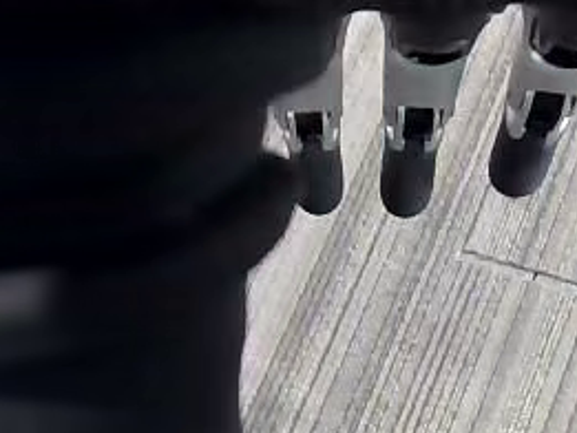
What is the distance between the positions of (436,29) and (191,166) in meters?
0.079

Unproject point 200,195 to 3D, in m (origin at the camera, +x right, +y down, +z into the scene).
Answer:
(-0.008, -0.002, 0.061)

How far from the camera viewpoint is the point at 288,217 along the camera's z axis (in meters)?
0.072

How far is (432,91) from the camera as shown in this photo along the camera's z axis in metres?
0.154

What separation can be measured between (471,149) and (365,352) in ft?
0.689

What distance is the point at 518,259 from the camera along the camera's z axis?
1.778 ft

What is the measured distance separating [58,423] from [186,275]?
0.058ft

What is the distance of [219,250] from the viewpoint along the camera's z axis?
63mm

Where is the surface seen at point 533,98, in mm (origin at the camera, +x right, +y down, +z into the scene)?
(54, -26, 144)

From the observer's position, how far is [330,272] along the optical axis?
0.588 meters

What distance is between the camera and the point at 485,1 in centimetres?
8.1

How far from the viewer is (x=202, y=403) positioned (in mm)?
69

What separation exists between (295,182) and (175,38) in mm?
24

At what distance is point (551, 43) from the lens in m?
0.119

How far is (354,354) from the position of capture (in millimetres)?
550

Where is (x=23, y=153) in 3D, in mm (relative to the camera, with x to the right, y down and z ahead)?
(-19, -4, 52)
